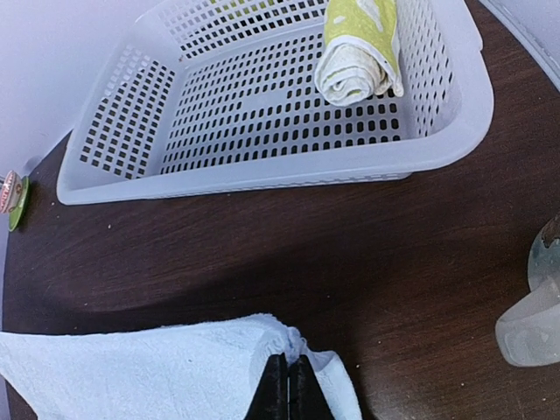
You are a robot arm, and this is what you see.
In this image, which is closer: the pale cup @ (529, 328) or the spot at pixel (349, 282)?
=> the pale cup @ (529, 328)
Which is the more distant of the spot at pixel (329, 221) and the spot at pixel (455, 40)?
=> the spot at pixel (329, 221)
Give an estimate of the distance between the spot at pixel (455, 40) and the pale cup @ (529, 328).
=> 5.1 in
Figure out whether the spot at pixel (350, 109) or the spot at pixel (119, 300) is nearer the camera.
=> the spot at pixel (350, 109)
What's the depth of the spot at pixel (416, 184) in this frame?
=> 8.0 in
